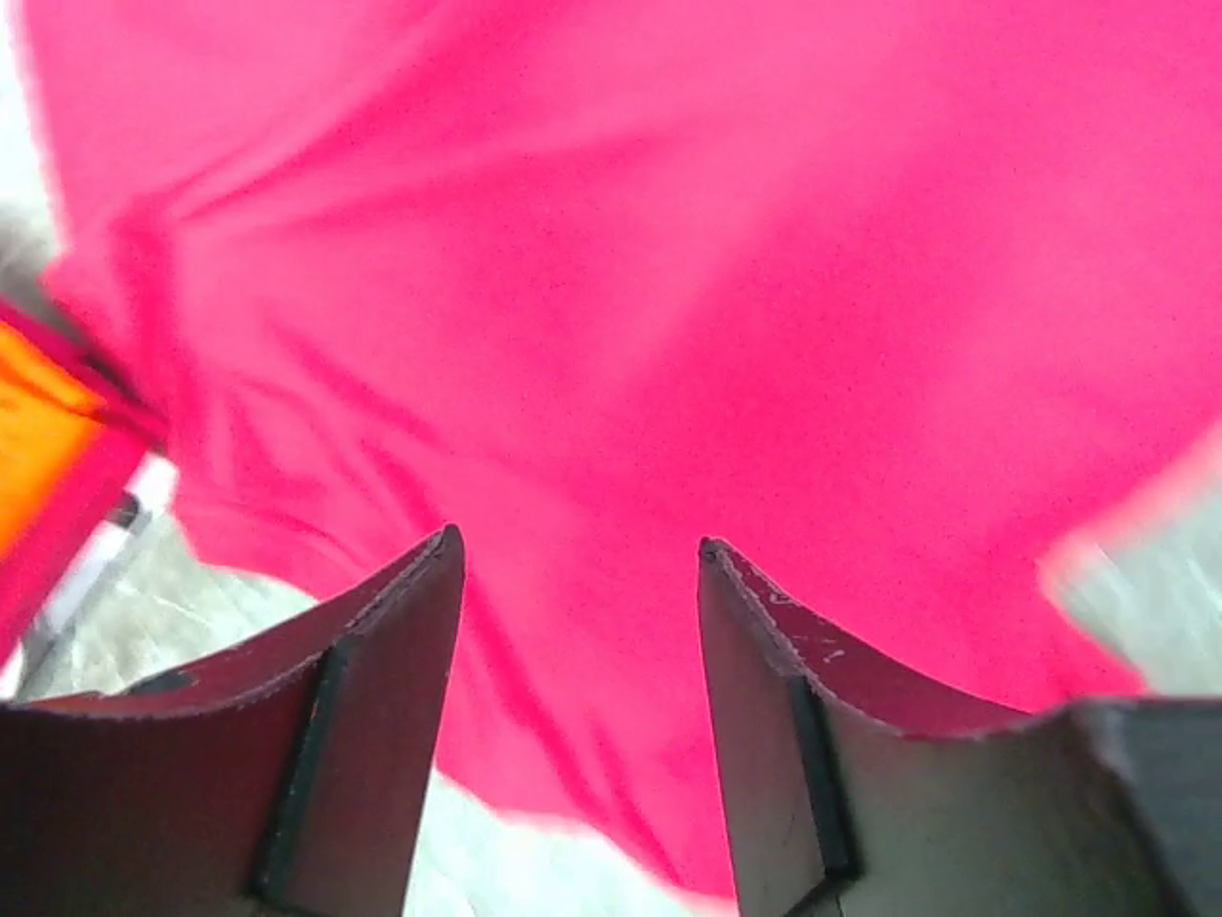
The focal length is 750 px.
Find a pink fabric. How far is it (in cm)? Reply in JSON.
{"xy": [837, 287], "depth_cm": 32.0}
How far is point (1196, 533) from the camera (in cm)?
32.4
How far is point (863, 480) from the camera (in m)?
0.324
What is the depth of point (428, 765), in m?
0.127
